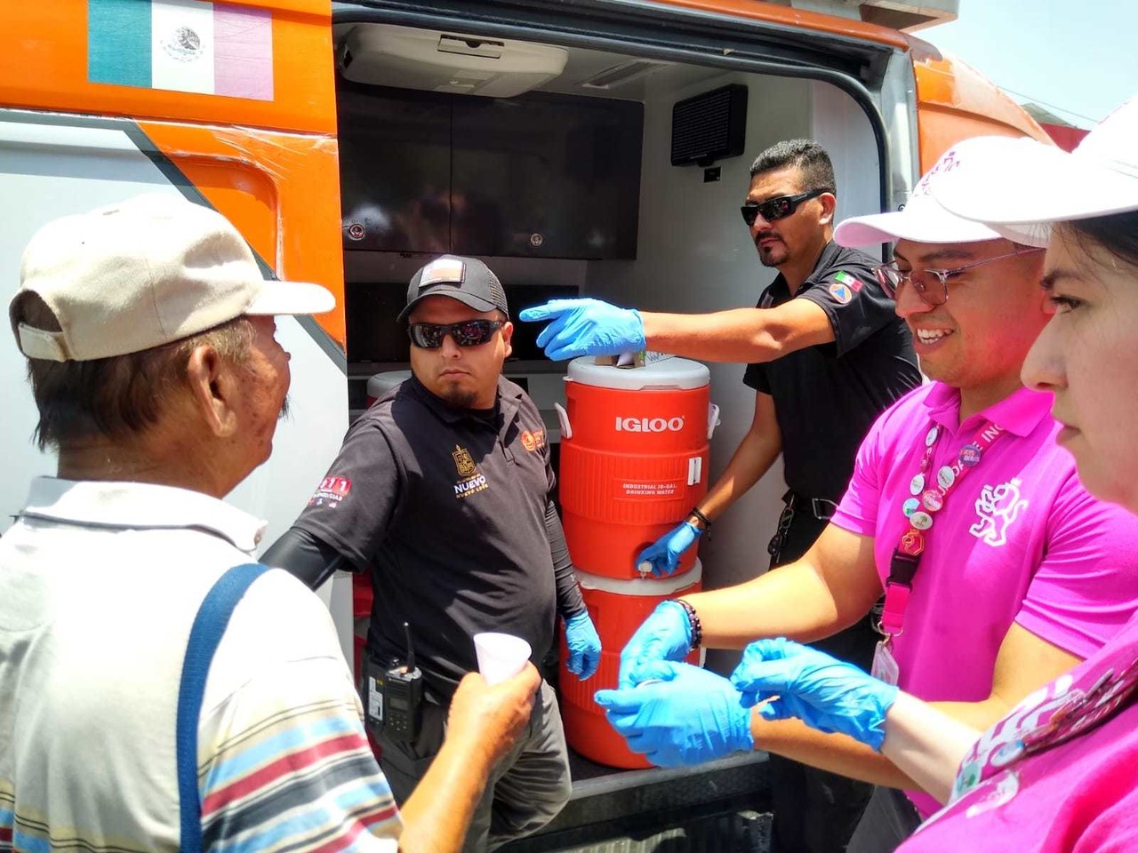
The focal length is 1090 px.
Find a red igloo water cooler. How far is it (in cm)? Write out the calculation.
Pixel: (632, 459)
Endpoints: (602, 576), (657, 362)
Size in pixels = sqrt((657 - 602)^2 + (576 - 362)^2) = 221 px
Real size: about 46.7 cm
Depth = focal length * real size / size in pixels = 1090 * 46.7 / 221 = 230.3 cm
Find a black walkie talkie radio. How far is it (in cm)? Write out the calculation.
Pixel: (403, 697)
Endpoints: (399, 739), (406, 624)
Size in pixels = sqrt((406 - 399)^2 + (739 - 624)^2) = 115 px
Real size: about 19.1 cm
Depth = focal length * real size / size in pixels = 1090 * 19.1 / 115 = 181.0 cm
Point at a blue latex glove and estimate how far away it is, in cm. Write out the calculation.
Pixel: (813, 689)
Endpoints: (740, 663), (885, 715)
Size in pixels = sqrt((885 - 740)^2 + (715 - 663)^2) = 154 px
Real size: about 18.4 cm
Depth = focal length * real size / size in pixels = 1090 * 18.4 / 154 = 130.2 cm
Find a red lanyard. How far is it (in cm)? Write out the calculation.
Pixel: (925, 516)
Endpoints: (880, 628), (984, 423)
Size in pixels = sqrt((984 - 880)^2 + (628 - 423)^2) = 230 px
Real size: about 29.2 cm
Depth = focal length * real size / size in pixels = 1090 * 29.2 / 230 = 138.4 cm
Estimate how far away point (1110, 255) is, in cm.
92.1
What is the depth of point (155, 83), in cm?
144.0
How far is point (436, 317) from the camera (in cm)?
187.4
